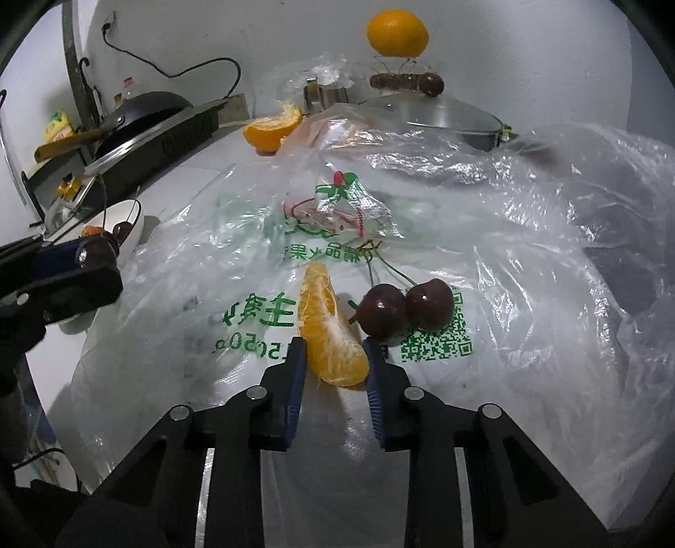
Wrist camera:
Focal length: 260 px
range offset the spot at (308, 154) behind the spot at (246, 447) (m): 0.108
distance camera to the spot at (473, 205) (m): 0.126
lens-to-spot at (322, 103) distance (m): 0.403
closer: the spot at (292, 404) or the spot at (236, 252): spot at (292, 404)
the spot at (196, 344) camera distance (m): 0.146
